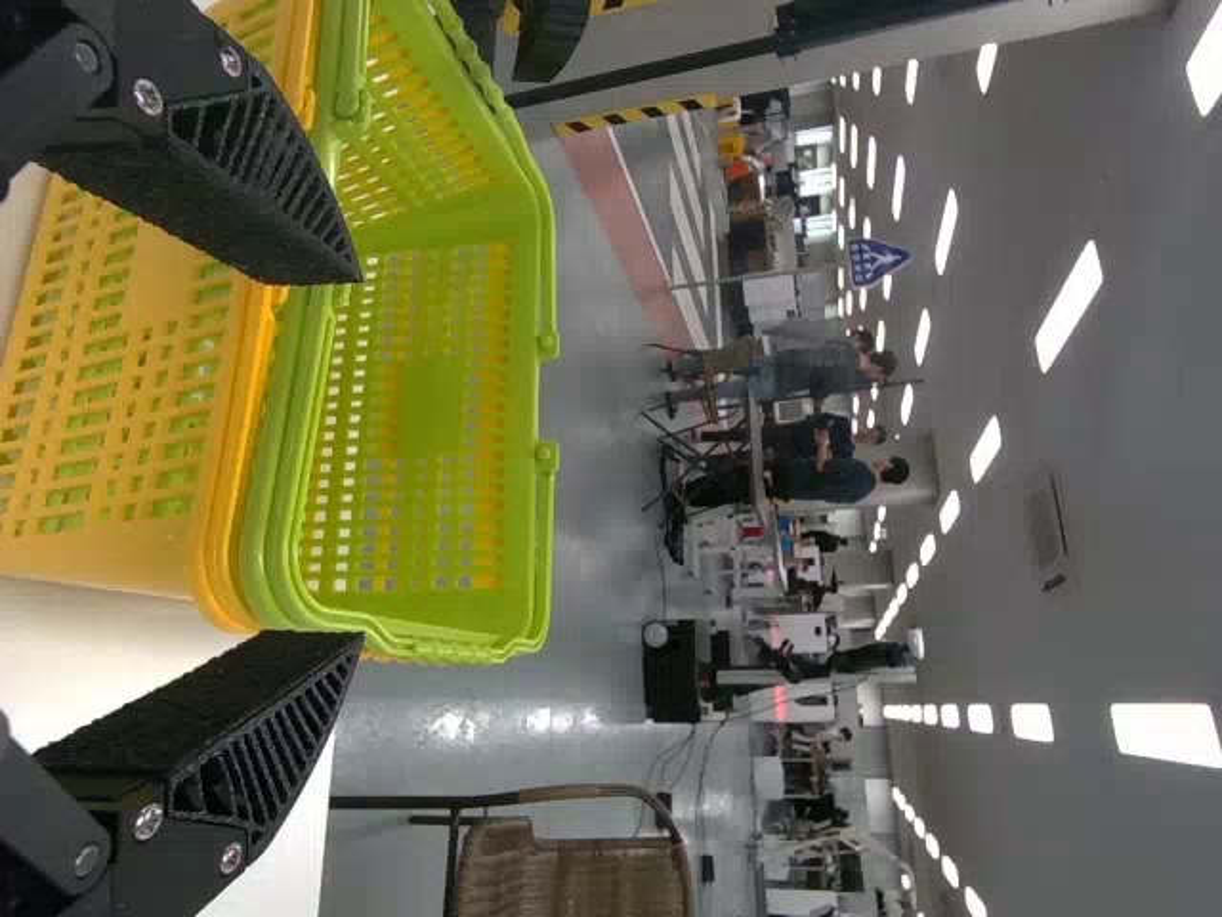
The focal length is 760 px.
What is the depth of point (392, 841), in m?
1.849
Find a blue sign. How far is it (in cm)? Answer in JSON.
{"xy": [875, 258], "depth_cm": 604.2}
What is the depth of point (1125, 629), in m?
4.120
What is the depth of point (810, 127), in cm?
774.6
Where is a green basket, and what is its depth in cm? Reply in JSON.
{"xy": [401, 511], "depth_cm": 51.8}
